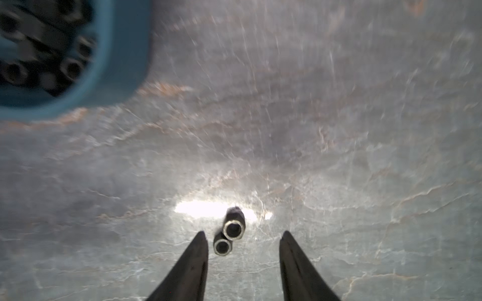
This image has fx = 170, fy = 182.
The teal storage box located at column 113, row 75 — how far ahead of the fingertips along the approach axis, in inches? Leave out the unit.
1.8
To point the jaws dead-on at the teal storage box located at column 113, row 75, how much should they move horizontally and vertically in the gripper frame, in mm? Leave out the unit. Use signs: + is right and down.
-78, -79
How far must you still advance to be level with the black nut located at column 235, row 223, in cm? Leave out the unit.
5.4
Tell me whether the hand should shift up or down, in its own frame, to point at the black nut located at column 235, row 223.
down
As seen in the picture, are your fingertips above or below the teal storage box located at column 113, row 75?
below
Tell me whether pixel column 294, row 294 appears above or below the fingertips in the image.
below
